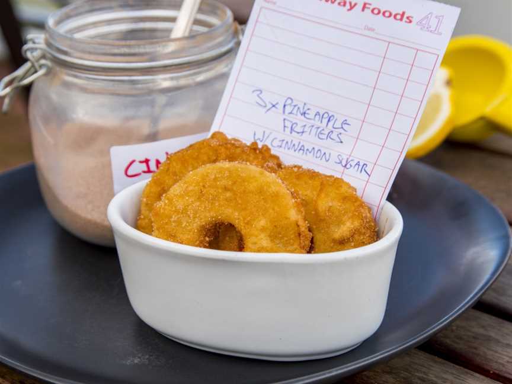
depth check: the white ceramic ramekin vs the white card near (x=143, y=158), which is farther
the white card
How long is the golden fried fritter near (x=233, y=207)? Round it.
about 7cm
Which of these is closer to the viewer: the golden fried fritter near (x=233, y=207) or the lemon wedge near (x=434, y=118)?
the golden fried fritter
